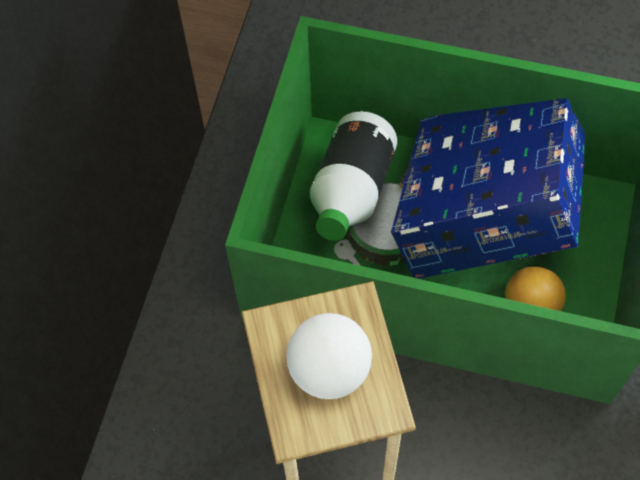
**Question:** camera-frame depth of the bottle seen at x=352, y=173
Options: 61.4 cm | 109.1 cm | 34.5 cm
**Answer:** 109.1 cm

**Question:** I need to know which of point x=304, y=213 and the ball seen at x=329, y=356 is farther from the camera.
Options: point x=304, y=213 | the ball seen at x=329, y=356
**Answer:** point x=304, y=213

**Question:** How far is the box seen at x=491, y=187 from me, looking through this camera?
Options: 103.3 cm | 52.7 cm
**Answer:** 103.3 cm

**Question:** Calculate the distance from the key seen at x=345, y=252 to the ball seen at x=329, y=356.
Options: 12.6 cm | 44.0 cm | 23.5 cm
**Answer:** 44.0 cm

